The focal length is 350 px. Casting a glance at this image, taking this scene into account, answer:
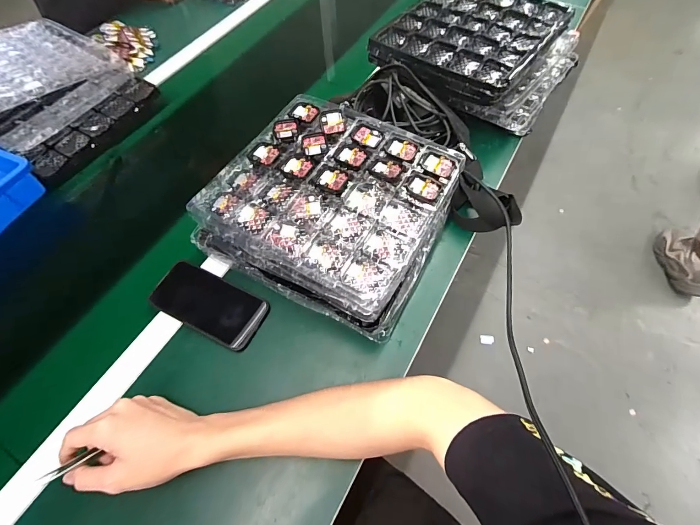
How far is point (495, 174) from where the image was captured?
59.4 cm

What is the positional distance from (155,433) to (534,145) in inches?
71.56

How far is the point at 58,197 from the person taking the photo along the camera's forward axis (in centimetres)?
65.4

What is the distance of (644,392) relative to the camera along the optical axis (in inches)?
41.42

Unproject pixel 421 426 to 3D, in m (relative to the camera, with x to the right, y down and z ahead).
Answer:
(0.074, 0.170, 0.364)

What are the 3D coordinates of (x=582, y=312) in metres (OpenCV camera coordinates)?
(0.823, 0.177, 1.238)

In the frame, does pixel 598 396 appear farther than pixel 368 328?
Yes

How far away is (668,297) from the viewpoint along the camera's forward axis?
1173mm

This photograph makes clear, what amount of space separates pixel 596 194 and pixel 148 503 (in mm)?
1672

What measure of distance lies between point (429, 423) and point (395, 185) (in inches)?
11.36

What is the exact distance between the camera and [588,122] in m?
1.654

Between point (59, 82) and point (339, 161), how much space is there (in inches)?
22.04

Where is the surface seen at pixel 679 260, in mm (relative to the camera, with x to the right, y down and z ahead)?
(1127, -5, 1201)

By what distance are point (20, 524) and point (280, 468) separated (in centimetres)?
28.0

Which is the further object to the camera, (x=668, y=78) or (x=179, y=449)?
(x=668, y=78)

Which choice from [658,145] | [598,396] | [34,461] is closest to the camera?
[34,461]

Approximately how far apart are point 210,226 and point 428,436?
376 mm

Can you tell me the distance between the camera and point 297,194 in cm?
47.0

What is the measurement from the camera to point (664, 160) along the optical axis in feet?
5.122

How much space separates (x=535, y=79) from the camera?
0.600m

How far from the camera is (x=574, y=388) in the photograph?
1.085 meters

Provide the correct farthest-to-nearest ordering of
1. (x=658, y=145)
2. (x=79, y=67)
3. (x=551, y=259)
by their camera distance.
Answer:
(x=658, y=145)
(x=551, y=259)
(x=79, y=67)

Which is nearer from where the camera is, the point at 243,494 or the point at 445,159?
the point at 243,494
